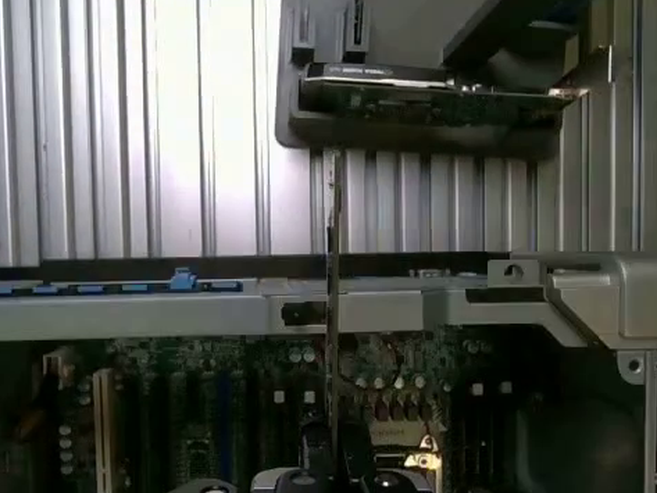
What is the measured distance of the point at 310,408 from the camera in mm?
374

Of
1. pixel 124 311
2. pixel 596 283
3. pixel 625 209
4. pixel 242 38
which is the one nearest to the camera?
pixel 124 311

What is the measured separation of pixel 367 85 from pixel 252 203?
0.397 feet

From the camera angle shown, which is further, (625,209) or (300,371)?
(625,209)

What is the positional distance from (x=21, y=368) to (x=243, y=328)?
194 mm

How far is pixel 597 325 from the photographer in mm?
248

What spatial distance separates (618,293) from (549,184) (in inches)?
7.41

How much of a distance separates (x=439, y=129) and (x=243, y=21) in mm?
160

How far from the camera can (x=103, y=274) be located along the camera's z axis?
0.371 meters

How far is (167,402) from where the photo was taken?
36.8 centimetres

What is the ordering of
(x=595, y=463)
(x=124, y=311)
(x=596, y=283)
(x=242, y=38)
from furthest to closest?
(x=242, y=38) > (x=595, y=463) > (x=596, y=283) > (x=124, y=311)

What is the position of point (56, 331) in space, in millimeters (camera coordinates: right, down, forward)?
(-113, 35, 216)

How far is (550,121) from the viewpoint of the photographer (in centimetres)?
37.0

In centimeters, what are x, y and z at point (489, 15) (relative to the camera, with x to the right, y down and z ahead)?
(9.2, -13.2, 32.7)

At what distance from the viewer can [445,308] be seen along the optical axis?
25.0 centimetres

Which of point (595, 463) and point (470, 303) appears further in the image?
point (595, 463)

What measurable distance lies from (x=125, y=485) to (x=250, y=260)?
0.180m

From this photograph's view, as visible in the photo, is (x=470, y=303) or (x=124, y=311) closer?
(x=124, y=311)

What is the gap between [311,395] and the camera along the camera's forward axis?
0.363 meters

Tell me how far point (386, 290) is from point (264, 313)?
0.053m

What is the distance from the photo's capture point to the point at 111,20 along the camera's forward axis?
38.5 centimetres

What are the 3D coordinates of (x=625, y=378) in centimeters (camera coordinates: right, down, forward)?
(13.1, 5.9, 24.8)

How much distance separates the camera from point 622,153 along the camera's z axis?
428mm
